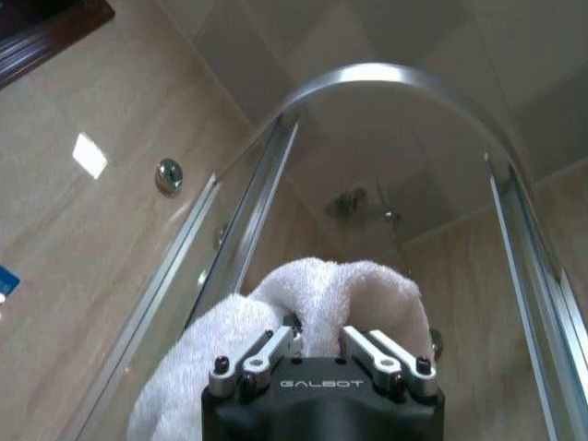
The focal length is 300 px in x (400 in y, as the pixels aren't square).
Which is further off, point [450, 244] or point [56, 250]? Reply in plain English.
Point [450, 244], it's more distant.
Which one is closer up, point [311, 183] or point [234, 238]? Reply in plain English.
It looks like point [234, 238] is nearer.
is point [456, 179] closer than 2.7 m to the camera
Yes
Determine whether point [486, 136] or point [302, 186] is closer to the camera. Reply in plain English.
Point [486, 136], I think.
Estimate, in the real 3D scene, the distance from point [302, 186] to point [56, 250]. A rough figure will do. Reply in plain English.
Roughly 1.0 m in a straight line.
